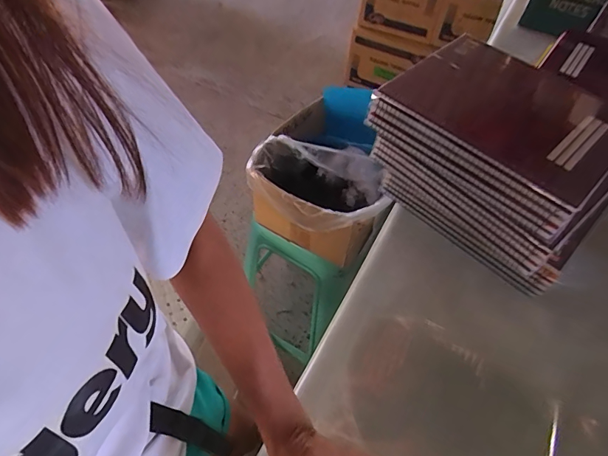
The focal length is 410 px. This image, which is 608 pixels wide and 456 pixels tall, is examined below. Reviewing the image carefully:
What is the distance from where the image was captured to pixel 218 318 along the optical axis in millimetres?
385

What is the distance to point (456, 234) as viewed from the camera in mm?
553

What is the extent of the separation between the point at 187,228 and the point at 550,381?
42.4 cm

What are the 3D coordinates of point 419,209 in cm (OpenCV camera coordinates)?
(16.2, -2.6, 58.7)

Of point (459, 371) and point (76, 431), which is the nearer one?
point (76, 431)

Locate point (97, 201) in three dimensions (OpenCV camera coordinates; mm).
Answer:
(-108, -14, 214)

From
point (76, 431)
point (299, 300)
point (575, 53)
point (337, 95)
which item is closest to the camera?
point (76, 431)

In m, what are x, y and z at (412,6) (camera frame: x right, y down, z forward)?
(0.369, -0.759, 1.427)

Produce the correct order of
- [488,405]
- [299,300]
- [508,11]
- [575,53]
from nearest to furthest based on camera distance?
[488,405] → [575,53] → [508,11] → [299,300]

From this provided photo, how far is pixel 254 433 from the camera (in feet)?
2.16

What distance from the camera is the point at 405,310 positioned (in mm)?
512

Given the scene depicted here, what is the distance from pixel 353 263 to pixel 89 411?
2.111 feet

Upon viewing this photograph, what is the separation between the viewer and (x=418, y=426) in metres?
0.44

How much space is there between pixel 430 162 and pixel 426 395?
0.867 feet

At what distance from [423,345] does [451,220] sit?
164 millimetres

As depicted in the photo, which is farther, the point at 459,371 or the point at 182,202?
the point at 459,371

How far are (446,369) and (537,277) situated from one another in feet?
0.52

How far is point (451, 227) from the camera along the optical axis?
0.55 meters

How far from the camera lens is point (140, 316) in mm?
258

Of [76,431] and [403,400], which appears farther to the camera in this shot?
[403,400]

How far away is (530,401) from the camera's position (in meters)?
0.45

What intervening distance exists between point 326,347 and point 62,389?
0.32 m

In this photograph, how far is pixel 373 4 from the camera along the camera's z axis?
4.865 ft
